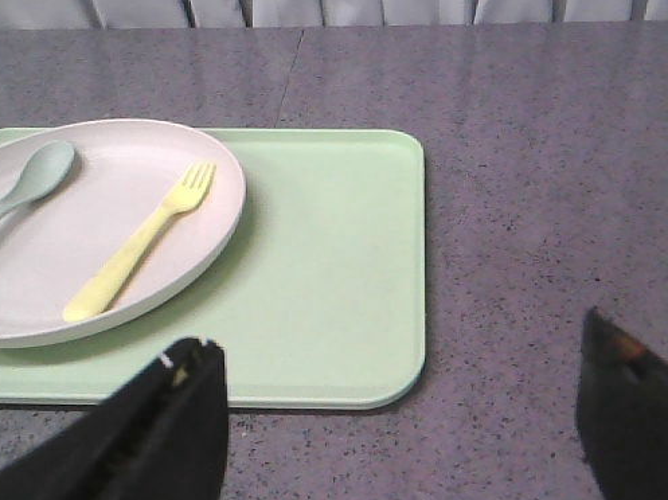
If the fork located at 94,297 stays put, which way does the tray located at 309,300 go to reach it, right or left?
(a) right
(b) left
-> (b) left
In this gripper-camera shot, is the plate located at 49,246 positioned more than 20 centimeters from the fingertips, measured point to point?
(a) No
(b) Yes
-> (b) Yes
